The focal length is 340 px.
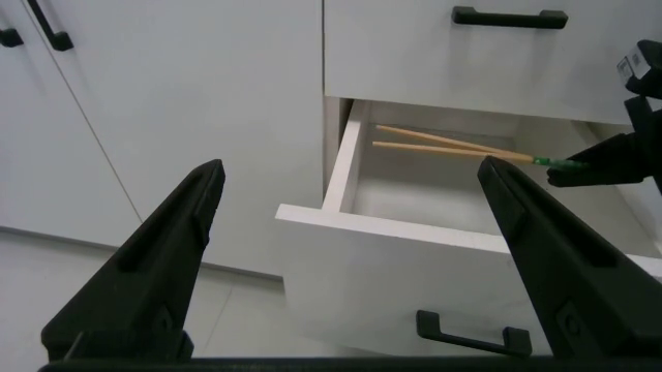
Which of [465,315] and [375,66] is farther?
[375,66]

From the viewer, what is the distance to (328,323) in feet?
1.218

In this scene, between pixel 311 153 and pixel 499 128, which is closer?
pixel 311 153

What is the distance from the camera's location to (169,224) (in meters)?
0.096

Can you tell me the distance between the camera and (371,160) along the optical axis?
1.941ft

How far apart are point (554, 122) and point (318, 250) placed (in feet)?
1.435

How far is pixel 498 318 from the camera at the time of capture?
30.3 centimetres

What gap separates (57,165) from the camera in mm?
605

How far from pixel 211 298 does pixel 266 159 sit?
1.348ft

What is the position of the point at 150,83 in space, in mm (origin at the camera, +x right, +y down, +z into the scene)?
(-242, -150, 458)

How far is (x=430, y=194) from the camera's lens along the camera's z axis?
0.540 meters

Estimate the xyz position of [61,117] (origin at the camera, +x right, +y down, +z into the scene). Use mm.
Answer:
(-420, -120, 530)

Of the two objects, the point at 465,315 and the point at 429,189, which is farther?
the point at 429,189

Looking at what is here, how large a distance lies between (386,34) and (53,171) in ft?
2.085

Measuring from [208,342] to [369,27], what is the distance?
0.661 metres

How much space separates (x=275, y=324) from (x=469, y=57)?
24.11 inches

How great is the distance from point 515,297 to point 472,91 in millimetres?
230

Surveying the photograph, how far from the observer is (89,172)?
60.0 cm

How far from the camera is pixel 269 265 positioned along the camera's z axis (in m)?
0.673

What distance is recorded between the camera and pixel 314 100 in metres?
0.429

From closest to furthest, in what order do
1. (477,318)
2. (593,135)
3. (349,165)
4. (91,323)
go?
1. (91,323)
2. (477,318)
3. (349,165)
4. (593,135)

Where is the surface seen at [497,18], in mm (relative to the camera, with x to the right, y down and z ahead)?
(160, -166, 318)

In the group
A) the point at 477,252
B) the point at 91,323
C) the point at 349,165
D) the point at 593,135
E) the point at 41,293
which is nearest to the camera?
the point at 91,323
